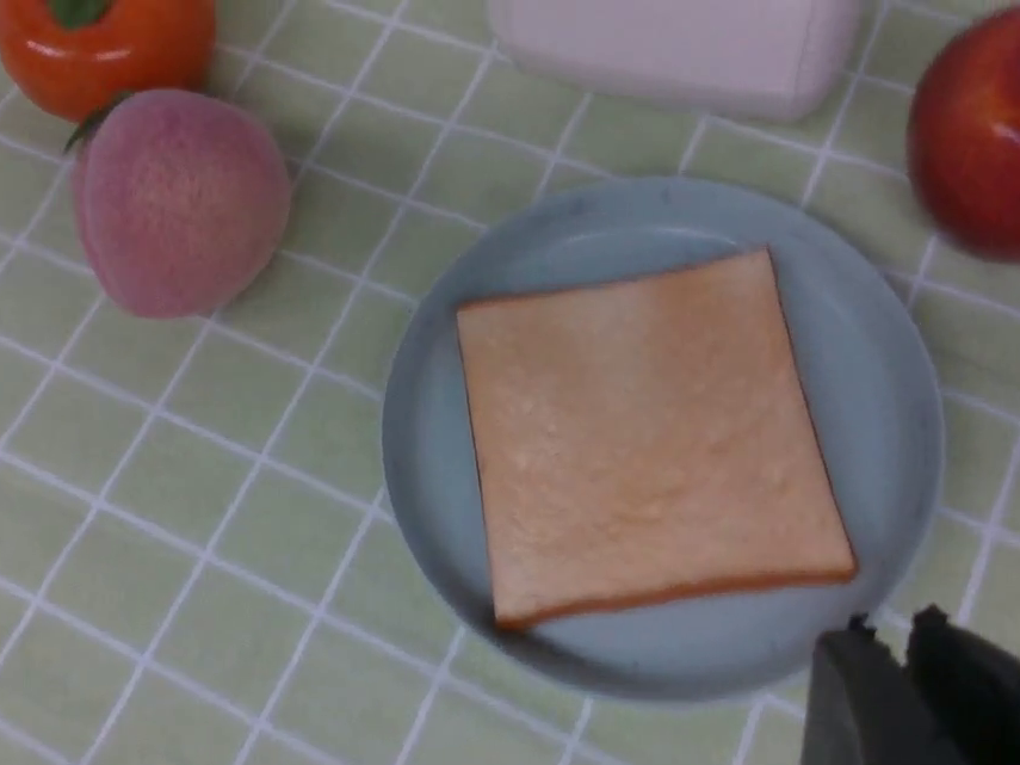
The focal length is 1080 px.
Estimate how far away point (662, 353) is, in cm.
35.9
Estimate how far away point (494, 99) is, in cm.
45.0
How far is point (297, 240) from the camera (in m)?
0.440
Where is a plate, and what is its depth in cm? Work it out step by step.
Position in the image: (705, 648)
Opposite edges: (451, 609), (871, 265)
Apparent size = sqrt((871 - 451)^2 + (609 - 265)^2) = 543 px
True size ≈ 18.7 cm
Distance from the camera = focal length * true size / apparent size = 1080 * 18.7 / 543 = 37.2 cm
